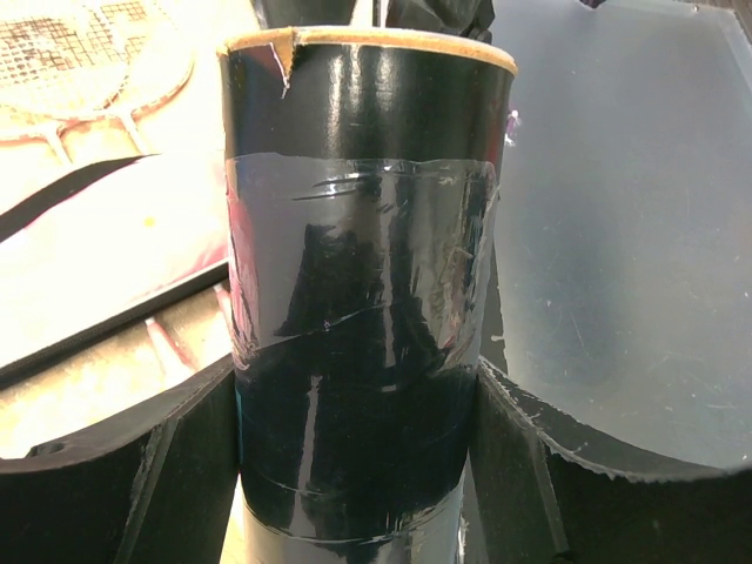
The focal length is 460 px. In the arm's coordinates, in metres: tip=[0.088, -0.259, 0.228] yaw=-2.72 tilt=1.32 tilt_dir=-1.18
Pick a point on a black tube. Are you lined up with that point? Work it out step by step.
Black tube: pixel (367, 134)
Going straight down, the gripper lands at: (358, 361)
Offset right in the picture ~ -0.006 m
Offset up in the picture ~ 0.014 m
Picture right, in the arm's axes = (cos(yaw), sin(yaw)) = (cos(-2.72), sin(-2.72)) = (-0.912, -0.409)
Picture up, in the arm's axes = (-sin(yaw), cos(yaw)) = (0.409, -0.912)
Move = offset right * picture right + offset up * picture up = -0.006 * (-0.912, -0.409) + 0.014 * (0.409, -0.912) = (0.011, -0.010) m
Target = tip + move = (0.088, -0.259) + (0.011, -0.010) = (0.099, -0.269) m
Distance to move = sqrt(0.011**2 + (-0.010)**2) = 0.015 m
Lined up (within 0.02 m)? 0.015 < 0.02, so yes
